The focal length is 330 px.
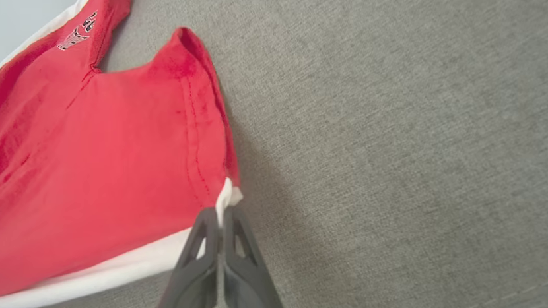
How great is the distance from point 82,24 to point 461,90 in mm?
306

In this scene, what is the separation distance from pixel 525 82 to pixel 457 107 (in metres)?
0.023

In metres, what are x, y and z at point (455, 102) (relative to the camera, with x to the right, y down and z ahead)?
(0.070, -0.019, 0.139)

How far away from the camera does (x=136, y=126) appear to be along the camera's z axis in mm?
200

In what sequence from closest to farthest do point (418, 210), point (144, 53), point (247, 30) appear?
point (418, 210) → point (247, 30) → point (144, 53)

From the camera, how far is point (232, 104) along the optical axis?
187 millimetres

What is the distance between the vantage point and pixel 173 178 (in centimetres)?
17.5

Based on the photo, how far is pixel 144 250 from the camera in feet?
0.553

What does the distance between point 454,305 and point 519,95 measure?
0.261 ft

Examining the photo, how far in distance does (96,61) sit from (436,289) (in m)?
0.282

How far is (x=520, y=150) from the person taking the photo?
0.124 m

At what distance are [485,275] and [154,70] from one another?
20.4 centimetres

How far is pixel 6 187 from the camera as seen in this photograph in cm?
22.6

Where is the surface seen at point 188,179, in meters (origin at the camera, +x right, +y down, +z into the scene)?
(-0.046, 0.013, 0.171)

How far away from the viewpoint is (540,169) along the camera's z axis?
0.119 m

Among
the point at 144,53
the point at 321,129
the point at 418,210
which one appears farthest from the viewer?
the point at 144,53

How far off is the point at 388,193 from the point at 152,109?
14.5 cm

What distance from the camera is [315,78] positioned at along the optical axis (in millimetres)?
170

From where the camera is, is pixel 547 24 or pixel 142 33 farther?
pixel 142 33

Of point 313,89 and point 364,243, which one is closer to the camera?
point 364,243

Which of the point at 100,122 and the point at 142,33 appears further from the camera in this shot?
the point at 142,33

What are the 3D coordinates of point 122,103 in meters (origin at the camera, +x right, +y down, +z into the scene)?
(-0.100, -0.034, 0.212)

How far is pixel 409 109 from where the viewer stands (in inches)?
5.72
